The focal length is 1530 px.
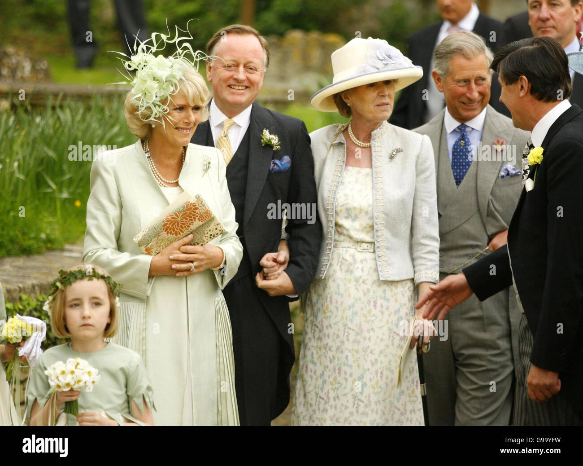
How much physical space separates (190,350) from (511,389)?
225 centimetres

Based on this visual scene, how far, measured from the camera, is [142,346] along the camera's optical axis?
22.1 feet

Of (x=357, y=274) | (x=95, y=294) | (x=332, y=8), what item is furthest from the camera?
(x=332, y=8)

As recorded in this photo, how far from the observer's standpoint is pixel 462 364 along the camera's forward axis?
27.8ft

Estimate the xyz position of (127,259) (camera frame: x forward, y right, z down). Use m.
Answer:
(6.63, -0.71, 0.12)

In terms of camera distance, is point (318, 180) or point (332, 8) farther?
point (332, 8)

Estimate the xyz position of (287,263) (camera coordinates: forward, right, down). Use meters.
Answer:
(7.87, -0.02, 0.16)

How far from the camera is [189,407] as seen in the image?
6820 mm

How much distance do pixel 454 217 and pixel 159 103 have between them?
2.30 m

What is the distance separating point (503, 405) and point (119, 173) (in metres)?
2.69

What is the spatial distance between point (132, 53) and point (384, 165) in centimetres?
153

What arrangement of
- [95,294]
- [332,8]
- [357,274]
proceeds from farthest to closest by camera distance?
[332,8] > [357,274] > [95,294]

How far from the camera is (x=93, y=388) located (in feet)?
19.9

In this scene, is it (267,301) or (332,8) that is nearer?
(267,301)

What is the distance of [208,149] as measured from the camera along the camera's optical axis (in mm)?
7348

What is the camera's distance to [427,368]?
860cm

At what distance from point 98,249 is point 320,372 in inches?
69.0

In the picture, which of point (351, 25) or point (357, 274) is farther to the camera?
point (351, 25)

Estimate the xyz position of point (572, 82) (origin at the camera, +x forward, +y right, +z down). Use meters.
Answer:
(8.98, 1.65, -0.88)

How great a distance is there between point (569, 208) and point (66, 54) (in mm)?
25192

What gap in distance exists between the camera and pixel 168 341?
6.80 m

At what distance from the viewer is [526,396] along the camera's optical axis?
7367 millimetres

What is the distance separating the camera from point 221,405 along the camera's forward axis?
276 inches
